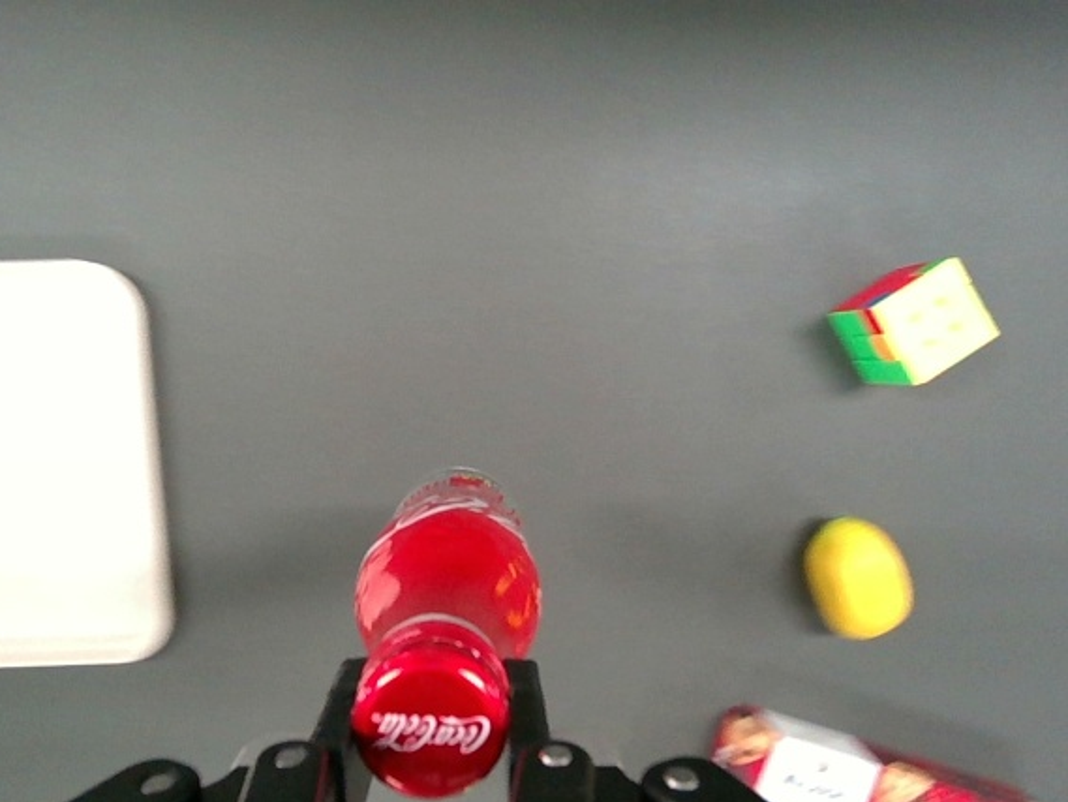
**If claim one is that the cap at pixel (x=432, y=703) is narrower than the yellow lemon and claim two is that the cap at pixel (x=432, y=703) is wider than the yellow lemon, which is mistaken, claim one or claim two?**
claim two

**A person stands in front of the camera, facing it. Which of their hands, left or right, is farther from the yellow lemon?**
right

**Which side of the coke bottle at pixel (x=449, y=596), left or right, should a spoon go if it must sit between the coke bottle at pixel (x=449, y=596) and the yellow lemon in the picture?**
right

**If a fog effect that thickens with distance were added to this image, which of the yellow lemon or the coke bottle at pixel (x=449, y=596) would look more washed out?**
the yellow lemon

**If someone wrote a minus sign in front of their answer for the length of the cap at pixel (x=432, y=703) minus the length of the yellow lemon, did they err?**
no

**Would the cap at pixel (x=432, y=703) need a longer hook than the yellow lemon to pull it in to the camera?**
no

